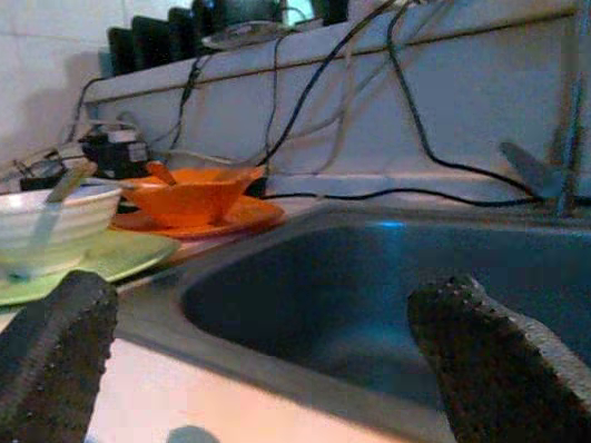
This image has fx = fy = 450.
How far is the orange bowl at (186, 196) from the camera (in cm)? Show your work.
Physical span ≈ 13.0 cm
Endpoints: (128, 198), (239, 196)
Span in the image = sqrt((239 - 128)^2 + (198 - 196)^2) = 111 px
Depth = focal length * physical span / span in the image = 450 * 13.0 / 111 = 52.7 cm
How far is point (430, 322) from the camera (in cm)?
9.3
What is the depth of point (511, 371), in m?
0.072
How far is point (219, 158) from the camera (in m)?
0.771
